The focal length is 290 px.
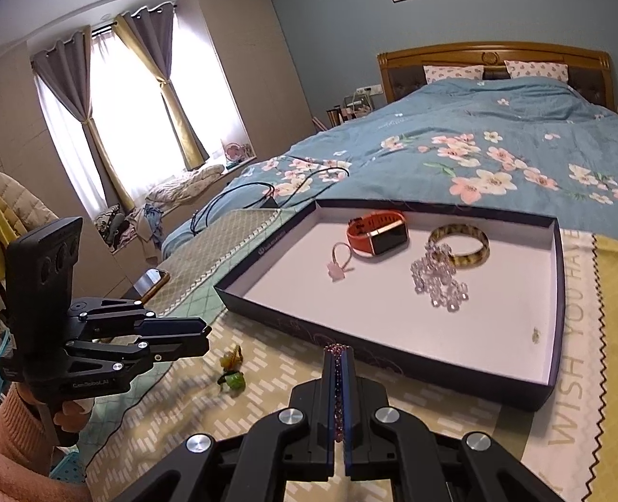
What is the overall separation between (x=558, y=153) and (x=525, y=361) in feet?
2.748

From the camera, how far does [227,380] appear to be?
0.690 feet

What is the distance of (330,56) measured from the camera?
232.7 centimetres

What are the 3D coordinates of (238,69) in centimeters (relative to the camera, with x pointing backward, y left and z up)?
(-221.5, 65.2, 163.7)

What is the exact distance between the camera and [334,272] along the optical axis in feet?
0.950

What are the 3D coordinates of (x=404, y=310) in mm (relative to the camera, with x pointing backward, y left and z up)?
(-223, -76, -47)

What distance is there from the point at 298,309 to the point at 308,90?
3.010 metres

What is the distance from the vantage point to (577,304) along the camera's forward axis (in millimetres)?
158

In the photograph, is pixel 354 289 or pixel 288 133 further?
pixel 288 133

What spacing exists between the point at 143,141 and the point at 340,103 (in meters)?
1.827

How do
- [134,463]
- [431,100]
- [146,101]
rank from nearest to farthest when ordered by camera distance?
1. [134,463]
2. [431,100]
3. [146,101]

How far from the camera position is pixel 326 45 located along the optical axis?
2275 mm

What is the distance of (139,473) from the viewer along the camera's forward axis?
158 millimetres

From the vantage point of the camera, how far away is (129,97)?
192.5cm

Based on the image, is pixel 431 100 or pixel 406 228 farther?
pixel 431 100

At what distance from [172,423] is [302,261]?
0.722ft

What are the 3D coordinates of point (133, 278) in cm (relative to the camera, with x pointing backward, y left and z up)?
(-187.9, 129.9, -15.9)

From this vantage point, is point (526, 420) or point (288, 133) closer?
point (526, 420)

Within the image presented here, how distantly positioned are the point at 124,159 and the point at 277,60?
168.4 centimetres

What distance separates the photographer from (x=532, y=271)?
0.671ft

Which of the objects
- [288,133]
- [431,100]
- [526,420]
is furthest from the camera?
[288,133]

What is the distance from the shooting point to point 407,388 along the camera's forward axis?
6.59 inches

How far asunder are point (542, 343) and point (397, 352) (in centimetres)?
11.0
